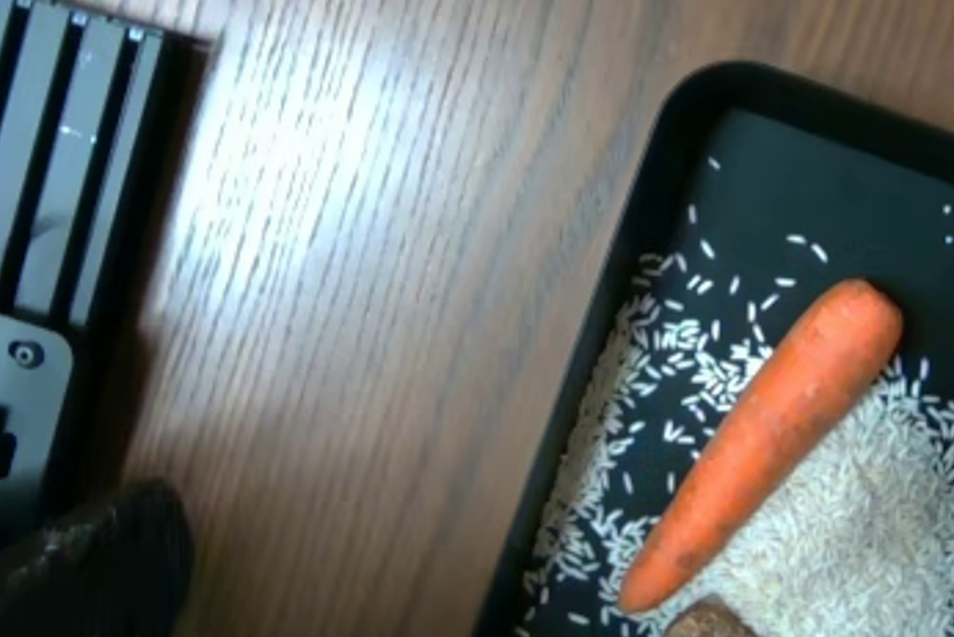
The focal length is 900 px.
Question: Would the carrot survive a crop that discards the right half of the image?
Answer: No

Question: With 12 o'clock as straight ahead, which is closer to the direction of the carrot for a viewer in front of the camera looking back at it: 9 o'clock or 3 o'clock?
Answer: 9 o'clock

